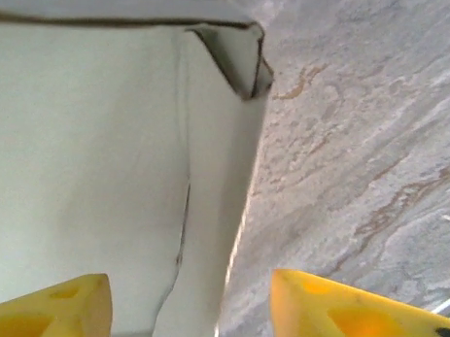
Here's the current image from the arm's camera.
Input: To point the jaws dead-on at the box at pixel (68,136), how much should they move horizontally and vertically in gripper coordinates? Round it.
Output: Move 0.03 metres to the left and 0.04 metres up.
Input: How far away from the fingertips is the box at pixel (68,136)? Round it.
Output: 0.05 metres from the fingertips.
